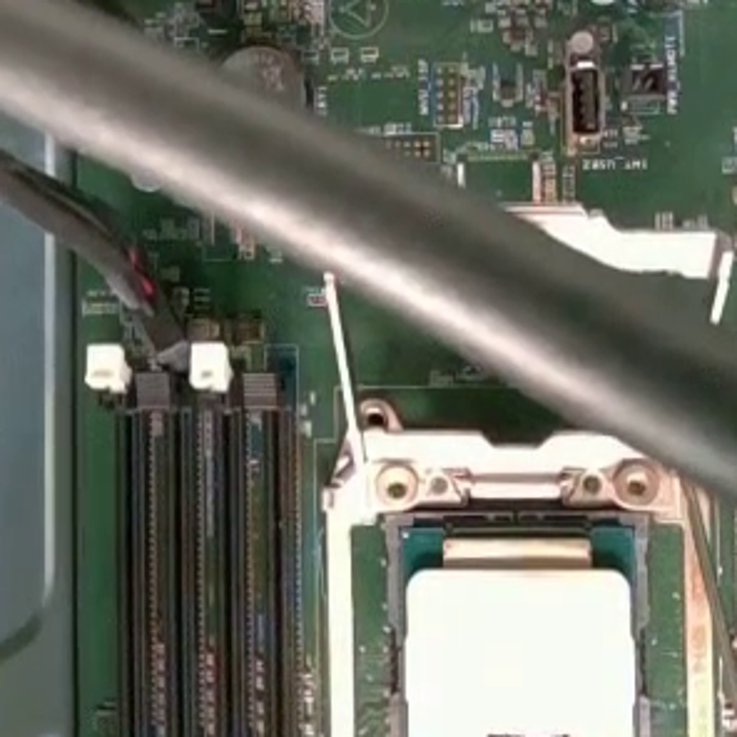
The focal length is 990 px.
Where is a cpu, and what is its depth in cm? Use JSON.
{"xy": [516, 666], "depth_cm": 18.6}
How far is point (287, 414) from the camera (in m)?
0.199
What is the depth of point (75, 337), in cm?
20.4
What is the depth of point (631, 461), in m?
0.189
